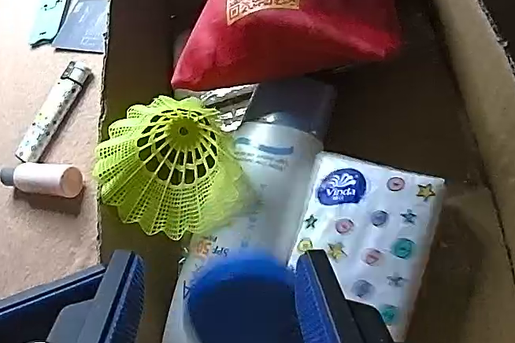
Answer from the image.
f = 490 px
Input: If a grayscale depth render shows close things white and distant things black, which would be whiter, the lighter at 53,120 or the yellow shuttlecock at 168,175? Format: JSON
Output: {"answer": "the yellow shuttlecock"}
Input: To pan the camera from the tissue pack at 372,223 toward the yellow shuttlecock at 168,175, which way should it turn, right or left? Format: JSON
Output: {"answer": "left"}
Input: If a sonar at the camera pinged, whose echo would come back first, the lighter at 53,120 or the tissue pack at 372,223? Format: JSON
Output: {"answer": "the tissue pack"}
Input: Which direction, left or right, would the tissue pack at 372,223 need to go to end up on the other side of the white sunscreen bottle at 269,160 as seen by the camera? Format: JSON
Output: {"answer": "left"}
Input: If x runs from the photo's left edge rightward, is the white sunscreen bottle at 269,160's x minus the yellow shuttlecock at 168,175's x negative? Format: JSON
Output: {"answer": "no"}
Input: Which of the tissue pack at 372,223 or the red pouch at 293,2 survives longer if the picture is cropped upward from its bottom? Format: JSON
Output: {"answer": "the red pouch"}
